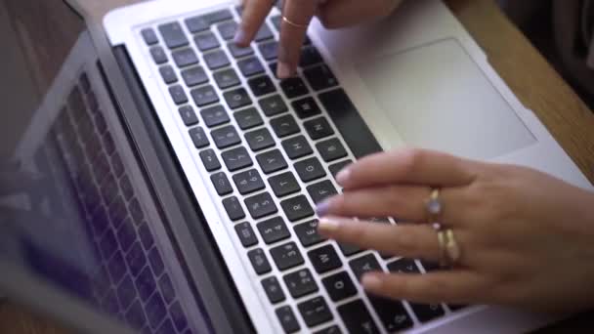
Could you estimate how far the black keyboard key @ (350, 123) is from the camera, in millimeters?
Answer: around 661 millimetres
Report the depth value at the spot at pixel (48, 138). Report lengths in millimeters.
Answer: around 637 millimetres
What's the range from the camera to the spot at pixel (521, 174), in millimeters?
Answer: around 581 millimetres
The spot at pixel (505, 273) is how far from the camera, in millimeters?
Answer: around 566 millimetres
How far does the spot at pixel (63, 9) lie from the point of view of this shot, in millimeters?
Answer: around 667 millimetres
